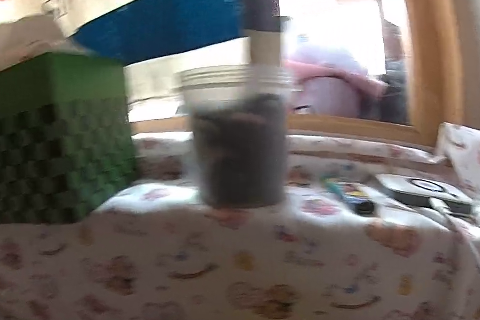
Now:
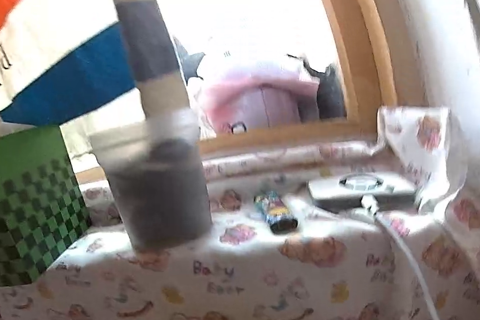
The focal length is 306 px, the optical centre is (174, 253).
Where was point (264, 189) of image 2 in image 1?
[333, 173]
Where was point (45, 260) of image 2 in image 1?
[93, 200]
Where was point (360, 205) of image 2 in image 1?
[428, 205]
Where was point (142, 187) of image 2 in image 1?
[232, 137]
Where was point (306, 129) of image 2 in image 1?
[371, 126]
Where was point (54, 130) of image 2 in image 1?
[118, 69]
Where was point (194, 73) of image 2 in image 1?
hidden
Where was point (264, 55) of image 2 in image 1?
[340, 47]
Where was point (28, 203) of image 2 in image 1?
[87, 132]
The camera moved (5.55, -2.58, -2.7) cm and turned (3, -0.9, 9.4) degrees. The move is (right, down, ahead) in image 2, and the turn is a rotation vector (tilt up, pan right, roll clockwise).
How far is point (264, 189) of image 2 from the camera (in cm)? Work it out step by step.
In image 1: (333, 173)
Lens distortion: too large to triangulate
Depth ≈ 29.1 cm
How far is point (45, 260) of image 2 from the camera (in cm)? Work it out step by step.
In image 1: (93, 200)
Lens distortion: too large to triangulate
Depth ≈ 27.3 cm
